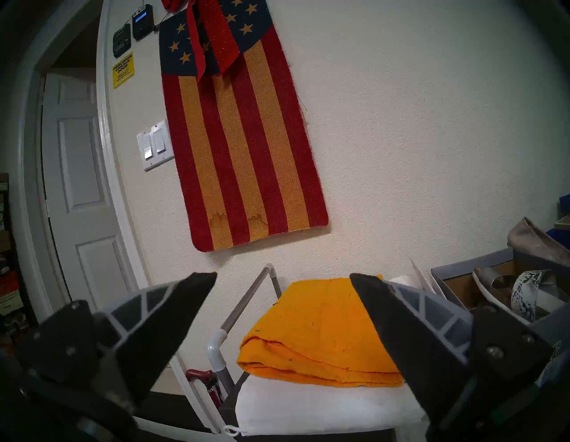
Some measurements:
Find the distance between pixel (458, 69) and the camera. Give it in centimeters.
39 cm

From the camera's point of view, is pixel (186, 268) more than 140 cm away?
no

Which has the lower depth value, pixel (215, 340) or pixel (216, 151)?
pixel (215, 340)

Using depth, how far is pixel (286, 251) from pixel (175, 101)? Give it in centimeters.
49 cm

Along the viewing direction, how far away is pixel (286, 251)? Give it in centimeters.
52 cm

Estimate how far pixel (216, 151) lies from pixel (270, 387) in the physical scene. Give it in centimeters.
49 cm

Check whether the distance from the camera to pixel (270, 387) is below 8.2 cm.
no

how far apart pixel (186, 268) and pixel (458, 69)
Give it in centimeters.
85 cm

